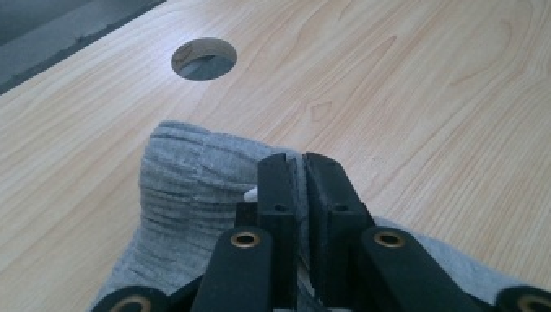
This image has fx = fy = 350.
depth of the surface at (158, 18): 11.7 inches
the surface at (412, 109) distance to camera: 9.3 inches
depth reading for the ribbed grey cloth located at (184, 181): 5.5 inches
